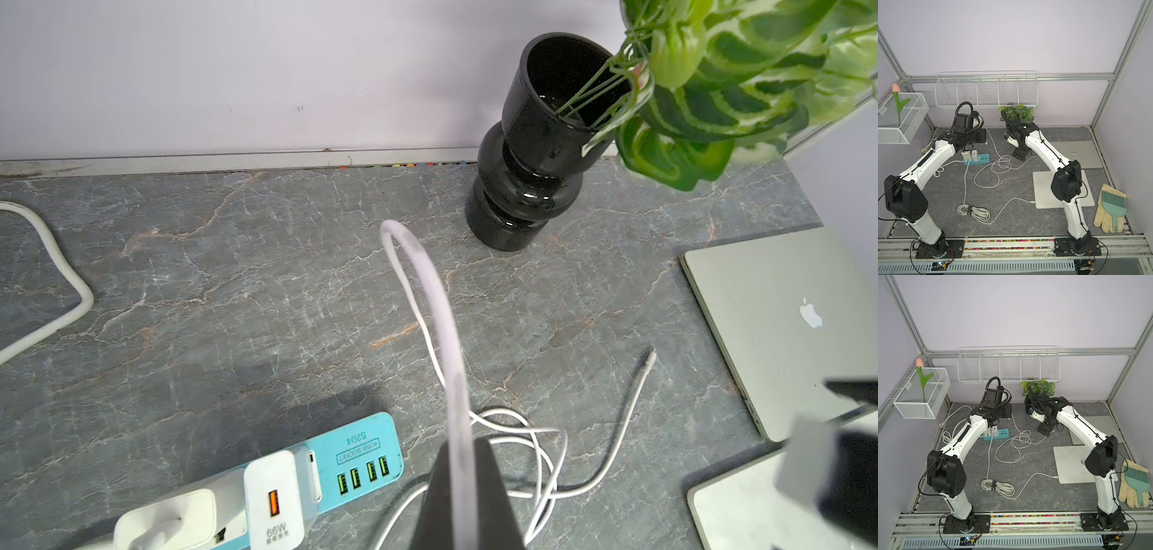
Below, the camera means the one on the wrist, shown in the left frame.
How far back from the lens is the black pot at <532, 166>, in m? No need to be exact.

0.27m

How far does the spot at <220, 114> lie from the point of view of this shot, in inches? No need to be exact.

14in

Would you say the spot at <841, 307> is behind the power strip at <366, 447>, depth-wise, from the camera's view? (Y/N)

Y

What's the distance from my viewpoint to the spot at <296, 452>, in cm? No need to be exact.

23cm

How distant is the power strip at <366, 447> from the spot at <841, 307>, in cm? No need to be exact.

62cm

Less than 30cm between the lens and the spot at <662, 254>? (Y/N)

N

